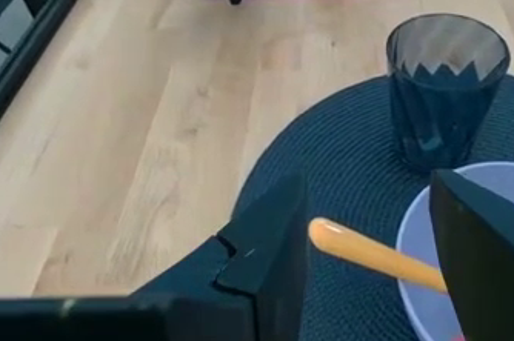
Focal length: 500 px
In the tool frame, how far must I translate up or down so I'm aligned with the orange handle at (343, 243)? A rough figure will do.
4 in down.
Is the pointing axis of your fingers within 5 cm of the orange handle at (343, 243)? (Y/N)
N.
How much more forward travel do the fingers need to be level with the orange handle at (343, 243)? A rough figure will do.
5 in.
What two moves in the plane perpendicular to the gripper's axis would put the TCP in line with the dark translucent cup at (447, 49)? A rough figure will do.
4 in right; 2 in down.
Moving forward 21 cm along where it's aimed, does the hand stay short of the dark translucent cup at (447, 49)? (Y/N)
Y.
